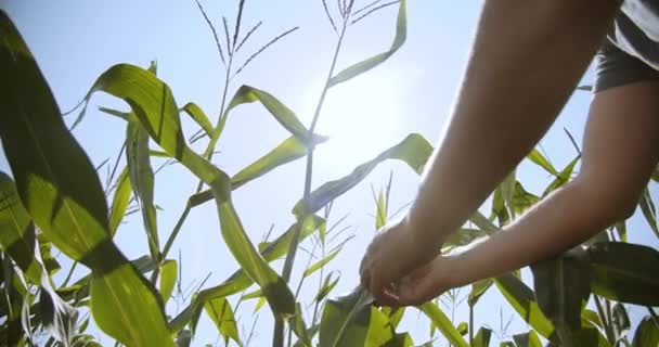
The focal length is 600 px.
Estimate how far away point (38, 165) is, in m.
0.795
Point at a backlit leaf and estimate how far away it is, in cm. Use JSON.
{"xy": [344, 184], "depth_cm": 118.6}
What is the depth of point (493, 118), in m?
0.688
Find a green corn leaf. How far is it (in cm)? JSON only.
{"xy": [175, 144], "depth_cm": 100.5}
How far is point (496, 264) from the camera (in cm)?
105.9
